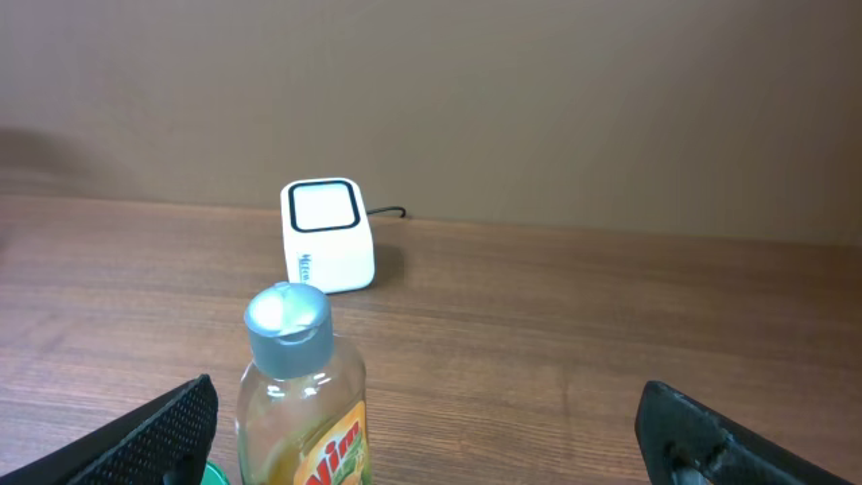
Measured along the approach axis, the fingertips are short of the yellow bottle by 2.0 inches.
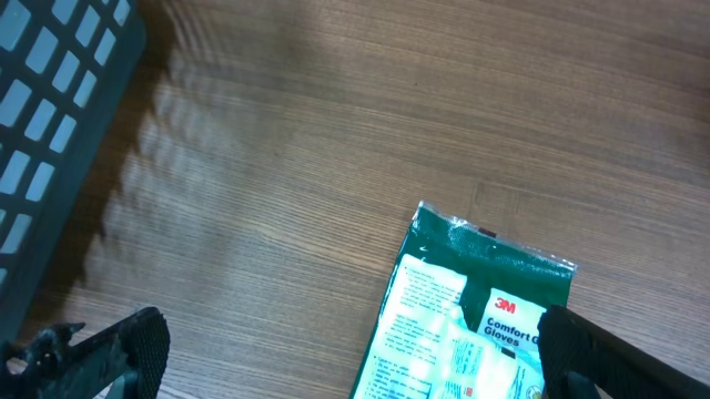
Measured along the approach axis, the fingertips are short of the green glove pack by 5.8 inches.
